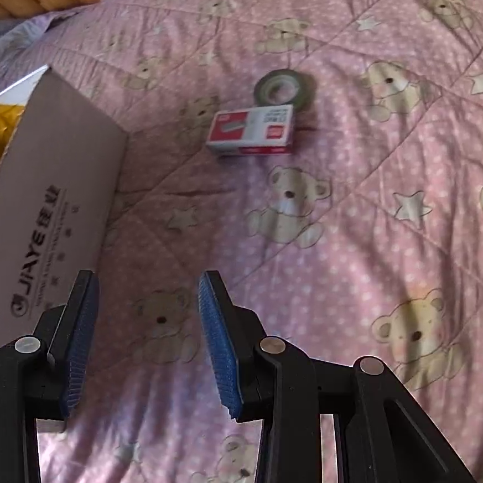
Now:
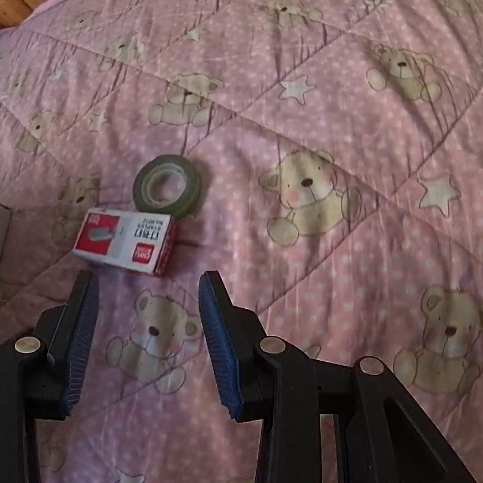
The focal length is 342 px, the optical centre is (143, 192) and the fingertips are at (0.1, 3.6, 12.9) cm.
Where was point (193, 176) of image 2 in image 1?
[302, 83]
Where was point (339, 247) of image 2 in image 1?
[422, 119]
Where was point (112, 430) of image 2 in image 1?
[256, 296]
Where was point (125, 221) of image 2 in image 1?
[254, 113]
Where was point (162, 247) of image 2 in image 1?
[291, 126]
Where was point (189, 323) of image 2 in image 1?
[318, 186]
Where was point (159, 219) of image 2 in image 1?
[283, 108]
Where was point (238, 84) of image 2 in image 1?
[323, 23]
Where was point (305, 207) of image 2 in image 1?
[391, 96]
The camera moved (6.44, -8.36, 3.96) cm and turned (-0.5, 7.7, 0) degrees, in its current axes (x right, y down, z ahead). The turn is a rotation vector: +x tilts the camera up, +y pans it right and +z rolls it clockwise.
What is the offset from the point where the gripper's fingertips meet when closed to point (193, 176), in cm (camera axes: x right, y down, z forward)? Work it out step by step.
In image 1: (302, 83)
Lens distortion: too large to triangulate
Depth by eye ≈ 22.9 cm
Right of the camera = (x - centre x) * depth / focal length = (193 - 143) * 22.9 / 342 = 3.3 cm
Down from the camera = (y - centre y) * depth / focal length = (176 - 192) * 22.9 / 342 = -1.1 cm
From the fingertips = (right, down, depth) - fingertips = (3.3, -1.1, 22.9) - (0.1, 3.6, 12.9) = (3.2, -4.7, 10.0) cm
Would closing now pinch that exact spot? no
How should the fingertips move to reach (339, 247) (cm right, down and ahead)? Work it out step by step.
In image 1: (422, 119)
Lens distortion: too large to triangulate
Depth by eye ≈ 16.4 cm
Right of the camera ≈ 10.8 cm
Down from the camera ≈ 3.0 cm
From the fingertips = (right, down, depth) - fingertips = (10.8, 3.0, 16.4) - (0.1, 3.6, 12.9) = (10.7, -0.6, 3.5) cm
Would closing now pinch that exact spot? no
